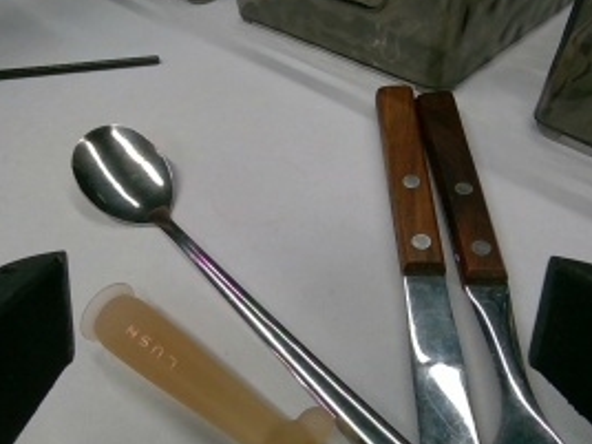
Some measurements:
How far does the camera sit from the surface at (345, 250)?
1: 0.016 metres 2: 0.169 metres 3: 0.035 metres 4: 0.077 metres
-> 2
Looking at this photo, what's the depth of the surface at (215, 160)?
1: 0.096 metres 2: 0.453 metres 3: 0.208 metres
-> 3
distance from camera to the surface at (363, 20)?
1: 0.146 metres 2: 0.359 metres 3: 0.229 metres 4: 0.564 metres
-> 3
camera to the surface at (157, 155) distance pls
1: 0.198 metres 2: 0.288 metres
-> 1
